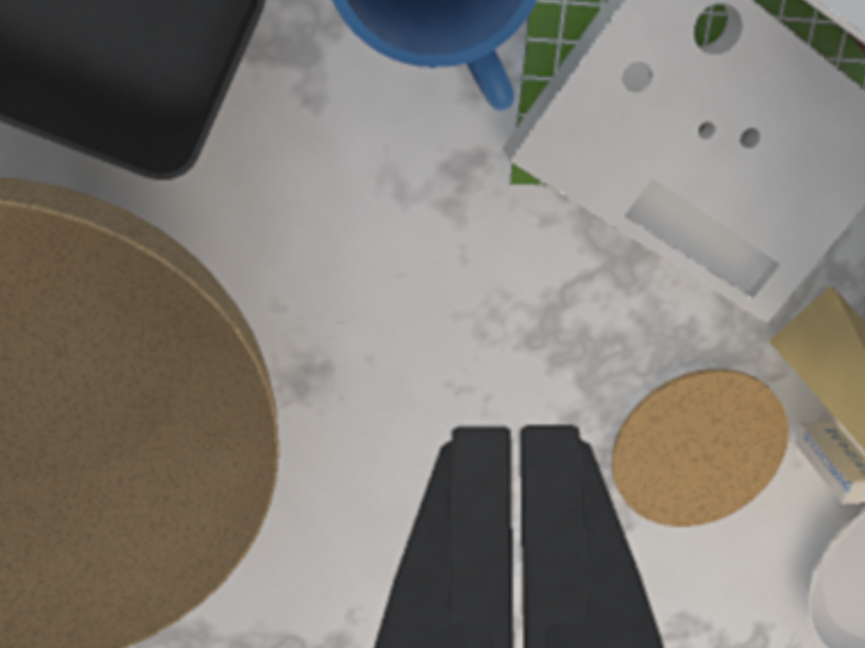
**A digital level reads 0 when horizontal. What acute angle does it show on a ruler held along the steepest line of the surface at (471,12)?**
~89 deg

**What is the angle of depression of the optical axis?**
~61 deg

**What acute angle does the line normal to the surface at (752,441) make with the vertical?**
~0 deg

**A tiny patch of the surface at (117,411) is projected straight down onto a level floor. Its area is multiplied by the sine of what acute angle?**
~90 deg

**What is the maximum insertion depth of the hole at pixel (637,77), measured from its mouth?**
~0.004 m

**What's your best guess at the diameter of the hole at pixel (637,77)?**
~0.013 m

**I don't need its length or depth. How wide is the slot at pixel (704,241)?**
~0.021 m

